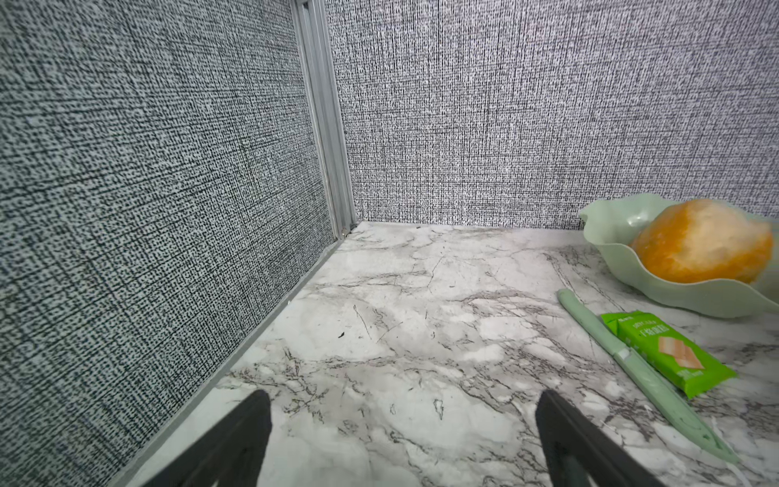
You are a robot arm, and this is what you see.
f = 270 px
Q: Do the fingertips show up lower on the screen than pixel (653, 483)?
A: nope
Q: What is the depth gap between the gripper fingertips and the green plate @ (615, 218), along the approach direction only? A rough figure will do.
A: 29cm
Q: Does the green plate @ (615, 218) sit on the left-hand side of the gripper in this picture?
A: nope
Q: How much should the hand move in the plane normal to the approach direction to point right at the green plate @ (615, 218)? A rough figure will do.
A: 30cm right, 5cm down
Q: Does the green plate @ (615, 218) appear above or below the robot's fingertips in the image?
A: above
